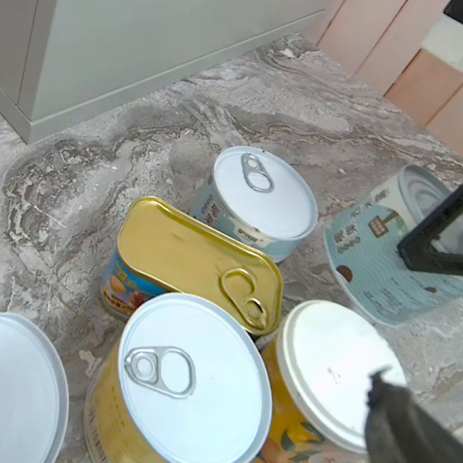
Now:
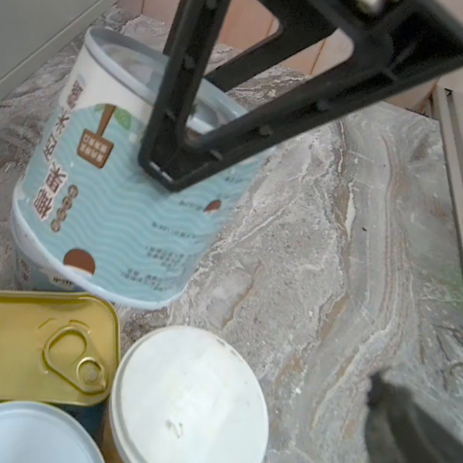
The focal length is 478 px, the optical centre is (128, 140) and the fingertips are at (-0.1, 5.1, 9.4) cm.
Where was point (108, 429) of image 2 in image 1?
[271, 354]
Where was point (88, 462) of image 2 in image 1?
[255, 368]
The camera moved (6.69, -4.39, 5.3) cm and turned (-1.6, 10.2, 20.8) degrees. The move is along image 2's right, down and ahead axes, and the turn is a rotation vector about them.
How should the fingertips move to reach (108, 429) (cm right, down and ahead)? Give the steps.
Same point in image 1: (271, 354)
Lens distortion: small
With the camera's turn undone = (271, 354) rotated by (1.6, -10.2, -20.8) degrees = (242, 283)
Disparity in y = 283 - 429 = -146 px
Pixels from centre = 283 - 140 = 143 px
Depth = (focal length * move down - pixels from centre * move ahead) / disparity = (478 * (-4.39) - 143 * 5.3) / (-146) = (-2098.42 - 757.9) / (-146) = -2856.32 / (-146) = 19.6 cm
Right of the camera ~ -0.8 cm
Down from the camera ~ 11.1 cm
From the fingertips = (right, down, depth) - fingertips = (-0.8, 11.1, 19.6) - (-0.1, 5.1, 9.4) = (-0.7, 6.0, 10.2) cm
Between the fingers? no
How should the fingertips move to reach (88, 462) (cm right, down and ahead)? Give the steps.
Same point in image 1: (255, 368)
Lens distortion: small
With the camera's turn undone = (255, 368) rotated by (1.6, -10.2, -20.8) degrees = (234, 301)
Disparity in y = 301 - 462 = -161 px
Pixels from centre = 301 - 140 = 161 px
Depth = (focal length * move down - pixels from centre * move ahead) / disparity = (478 * (-4.39) - 161 * 5.3) / (-161) = (-2098.42 - 853.3) / (-161) = -2951.72 / (-161) = 18.3 cm
Right of the camera ~ -1.5 cm
Down from the camera ~ 11.5 cm
From the fingertips = (right, down, depth) - fingertips = (-1.5, 11.5, 18.3) - (-0.1, 5.1, 9.4) = (-1.4, 6.4, 8.9) cm
Between the fingers? no
